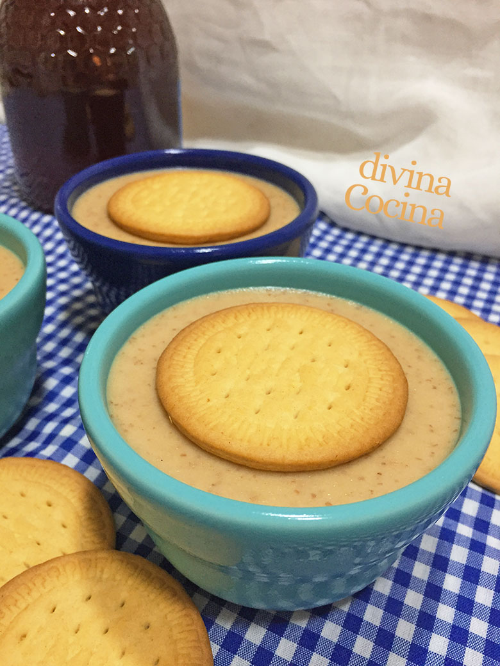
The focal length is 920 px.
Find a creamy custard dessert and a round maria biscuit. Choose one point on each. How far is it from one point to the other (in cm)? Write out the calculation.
Creamy custard dessert: pixel (286, 487), depth ≈ 23.9 cm
Round maria biscuit: pixel (281, 387), depth ≈ 25.7 cm
Difference across the image ≈ 2.5 cm
Depth difference = 25.7 - 23.9 = 1.8 cm
Straight-line distance = sqrt(difference across the image^2 + depth difference^2) = sqrt(2.5^2 + 1.8^2) = 3.1 cm
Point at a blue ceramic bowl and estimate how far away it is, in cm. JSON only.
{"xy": [161, 262], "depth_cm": 30.4}
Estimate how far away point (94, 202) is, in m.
0.350
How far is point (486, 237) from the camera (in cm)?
41.4
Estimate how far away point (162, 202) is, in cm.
33.9
